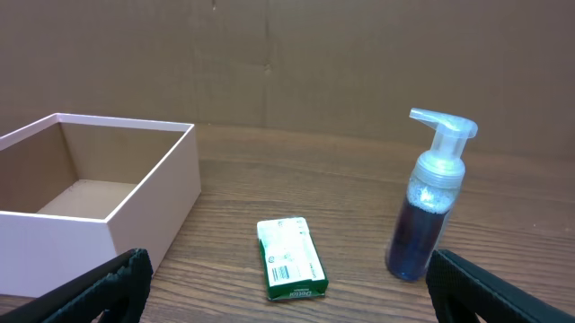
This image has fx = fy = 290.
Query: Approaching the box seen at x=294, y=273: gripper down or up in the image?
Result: down
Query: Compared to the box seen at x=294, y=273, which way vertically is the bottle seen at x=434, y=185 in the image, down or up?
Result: up
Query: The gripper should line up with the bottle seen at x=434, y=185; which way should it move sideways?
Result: right
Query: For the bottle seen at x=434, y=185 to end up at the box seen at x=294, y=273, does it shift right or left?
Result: left
